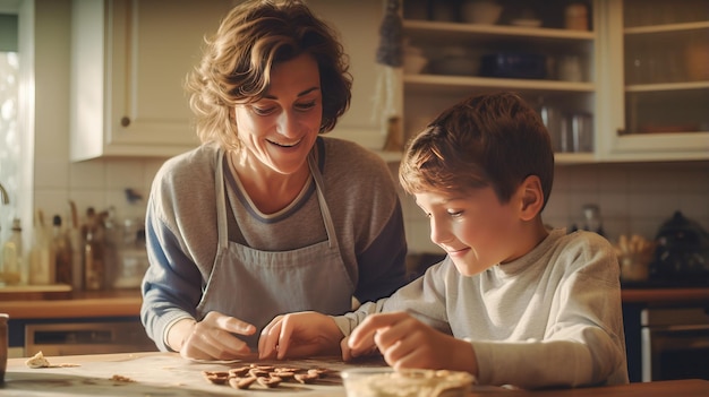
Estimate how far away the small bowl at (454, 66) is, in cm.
355.7
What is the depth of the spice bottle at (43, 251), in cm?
317.2
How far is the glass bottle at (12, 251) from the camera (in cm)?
318.6
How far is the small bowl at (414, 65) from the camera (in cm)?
350.2
